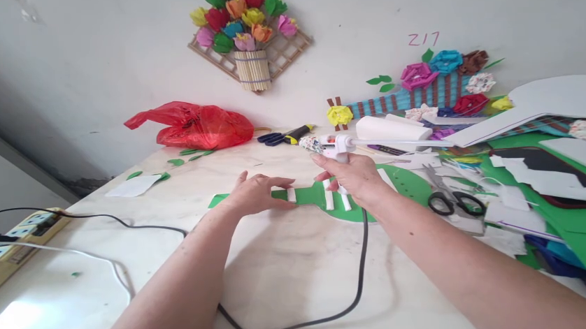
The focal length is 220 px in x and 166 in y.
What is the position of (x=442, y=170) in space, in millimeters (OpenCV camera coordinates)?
(269, 15, 388)

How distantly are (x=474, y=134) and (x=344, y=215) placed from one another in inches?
12.68

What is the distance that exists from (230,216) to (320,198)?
161mm

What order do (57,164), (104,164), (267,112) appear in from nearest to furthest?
(267,112), (104,164), (57,164)

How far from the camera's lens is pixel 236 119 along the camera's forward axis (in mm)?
629

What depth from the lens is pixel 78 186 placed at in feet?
4.040

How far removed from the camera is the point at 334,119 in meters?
0.608

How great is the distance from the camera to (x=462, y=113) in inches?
21.76

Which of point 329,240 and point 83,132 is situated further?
point 83,132

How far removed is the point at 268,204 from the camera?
0.321 m

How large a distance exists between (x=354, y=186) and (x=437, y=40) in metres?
0.524

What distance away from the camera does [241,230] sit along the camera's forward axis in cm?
33.4

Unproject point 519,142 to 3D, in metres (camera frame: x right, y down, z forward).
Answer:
(0.426, -0.055, 0.407)

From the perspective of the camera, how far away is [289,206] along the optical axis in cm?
35.9

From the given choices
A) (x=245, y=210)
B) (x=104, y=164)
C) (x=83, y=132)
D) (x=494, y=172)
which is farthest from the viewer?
(x=104, y=164)

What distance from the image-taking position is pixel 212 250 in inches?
9.32

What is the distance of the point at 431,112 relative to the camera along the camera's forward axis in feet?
1.832

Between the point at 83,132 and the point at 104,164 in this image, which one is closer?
the point at 83,132

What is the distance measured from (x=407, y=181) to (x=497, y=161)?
0.470 feet

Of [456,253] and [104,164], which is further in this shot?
[104,164]

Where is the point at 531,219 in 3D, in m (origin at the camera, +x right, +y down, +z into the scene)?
(0.302, 0.093, 0.267)

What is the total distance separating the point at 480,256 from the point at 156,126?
0.888 meters

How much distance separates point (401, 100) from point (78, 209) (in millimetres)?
797
